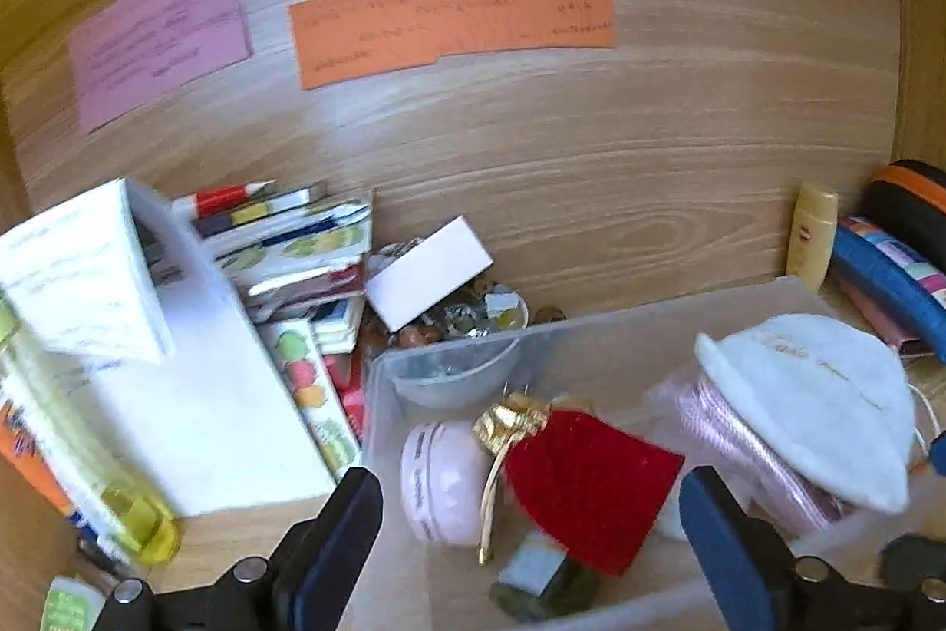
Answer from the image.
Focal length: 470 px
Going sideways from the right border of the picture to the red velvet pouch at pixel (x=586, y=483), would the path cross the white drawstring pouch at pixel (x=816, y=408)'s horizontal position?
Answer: Yes
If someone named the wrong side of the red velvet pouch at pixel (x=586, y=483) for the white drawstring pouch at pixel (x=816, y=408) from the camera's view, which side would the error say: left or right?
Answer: Left
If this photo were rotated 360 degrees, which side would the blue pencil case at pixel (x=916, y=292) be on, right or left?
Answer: Right
